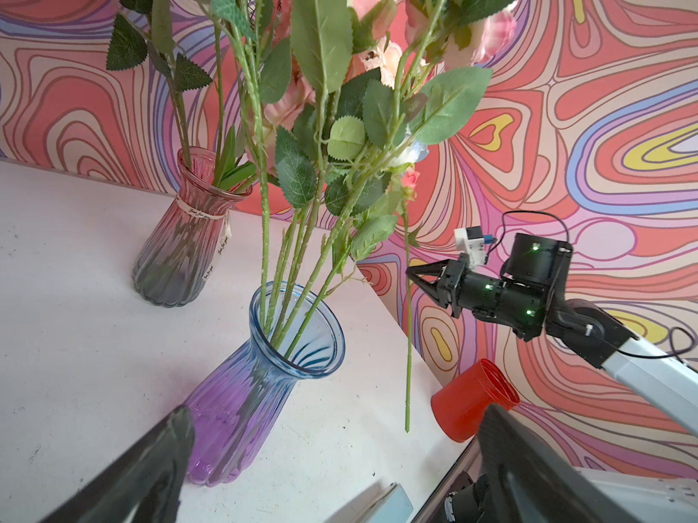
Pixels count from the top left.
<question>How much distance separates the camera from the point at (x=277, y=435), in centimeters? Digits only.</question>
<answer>41.9</answer>
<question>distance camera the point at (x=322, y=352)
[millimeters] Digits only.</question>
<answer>291</answer>
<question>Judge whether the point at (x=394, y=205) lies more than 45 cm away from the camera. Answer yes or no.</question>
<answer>No.</answer>
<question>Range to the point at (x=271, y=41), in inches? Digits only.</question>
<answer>7.0</answer>
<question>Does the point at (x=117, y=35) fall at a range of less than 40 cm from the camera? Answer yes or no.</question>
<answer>Yes.</answer>
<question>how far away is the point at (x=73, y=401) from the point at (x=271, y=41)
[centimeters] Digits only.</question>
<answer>38.4</answer>
